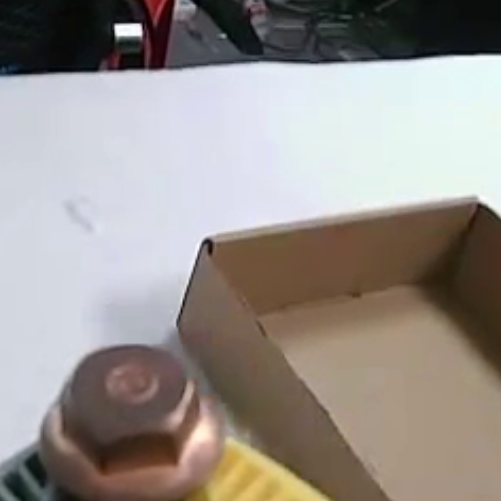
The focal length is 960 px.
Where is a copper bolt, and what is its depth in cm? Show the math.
Pixel: (132, 438)
Edges: (66, 387), (204, 479)
Span in the image = √((204 - 66)² + (479 - 387)²) = 166 px
Real span ≈ 1.8 cm
Depth = focal length × real span / span in the image = 960 × 1.8 / 166 = 10.4 cm
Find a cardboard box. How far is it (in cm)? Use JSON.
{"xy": [406, 357], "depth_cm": 41.0}
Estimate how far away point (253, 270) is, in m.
0.387
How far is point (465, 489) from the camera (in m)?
0.359
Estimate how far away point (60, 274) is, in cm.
40.7
